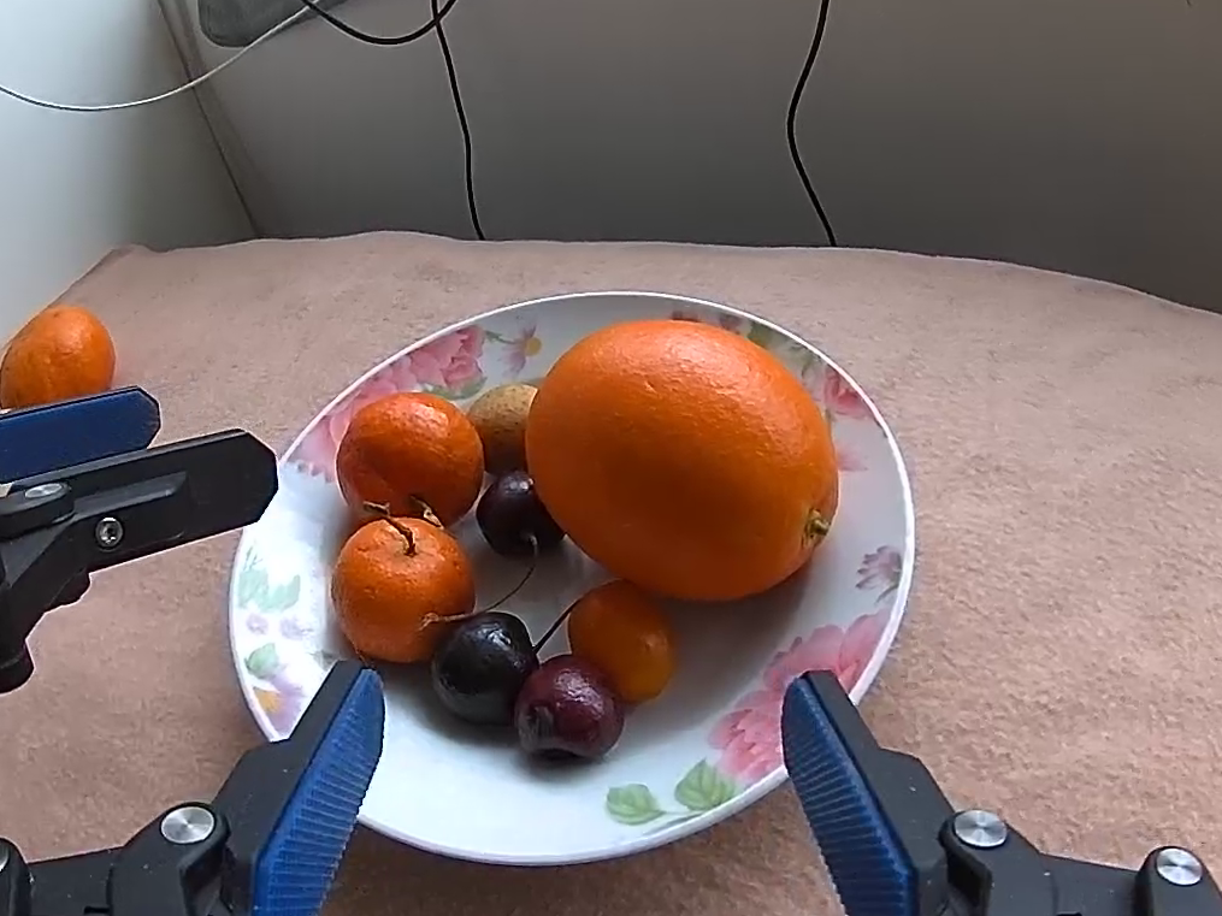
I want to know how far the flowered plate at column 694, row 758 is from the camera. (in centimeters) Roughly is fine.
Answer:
Approximately 14 centimeters.
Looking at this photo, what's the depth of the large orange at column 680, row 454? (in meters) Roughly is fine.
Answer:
Approximately 0.15 meters.
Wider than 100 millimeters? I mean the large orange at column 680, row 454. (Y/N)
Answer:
N.
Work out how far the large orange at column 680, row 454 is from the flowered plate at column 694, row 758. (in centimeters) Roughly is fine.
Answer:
Approximately 6 centimeters.
